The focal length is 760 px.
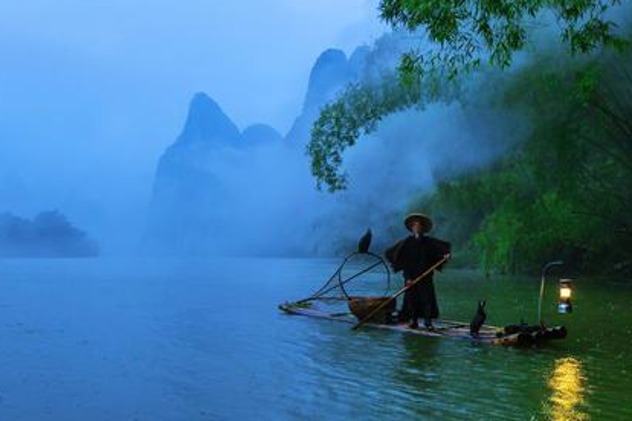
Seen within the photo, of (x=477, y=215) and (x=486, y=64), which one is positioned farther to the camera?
(x=477, y=215)

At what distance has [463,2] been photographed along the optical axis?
6646mm

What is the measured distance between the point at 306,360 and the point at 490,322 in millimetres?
4730

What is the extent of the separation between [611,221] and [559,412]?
13.8 m

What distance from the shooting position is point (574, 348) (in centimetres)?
826

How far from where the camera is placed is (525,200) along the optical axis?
70.8 ft

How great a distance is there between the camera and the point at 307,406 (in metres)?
5.57

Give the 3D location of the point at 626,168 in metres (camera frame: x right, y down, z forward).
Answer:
(6.54, -0.88, 15.89)

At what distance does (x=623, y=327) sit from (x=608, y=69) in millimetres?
5328

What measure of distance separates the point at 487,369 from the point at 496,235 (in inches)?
613

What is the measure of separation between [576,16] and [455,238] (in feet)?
103

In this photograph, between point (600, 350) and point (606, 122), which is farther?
point (606, 122)

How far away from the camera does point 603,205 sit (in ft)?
60.2

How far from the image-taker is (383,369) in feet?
23.3

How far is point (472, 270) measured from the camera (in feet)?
108

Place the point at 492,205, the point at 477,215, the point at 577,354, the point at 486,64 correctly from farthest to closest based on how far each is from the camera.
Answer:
the point at 477,215
the point at 492,205
the point at 486,64
the point at 577,354

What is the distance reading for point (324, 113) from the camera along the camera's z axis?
58.8 ft

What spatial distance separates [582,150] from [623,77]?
3000 mm

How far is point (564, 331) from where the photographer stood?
8.36 metres

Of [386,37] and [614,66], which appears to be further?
[386,37]

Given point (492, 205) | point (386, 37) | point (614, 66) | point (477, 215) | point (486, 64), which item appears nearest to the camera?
point (614, 66)

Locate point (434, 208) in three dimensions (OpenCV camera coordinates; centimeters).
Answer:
(536, -10, 3427)

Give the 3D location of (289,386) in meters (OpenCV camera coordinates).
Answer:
(-0.22, 1.48, 6.38)
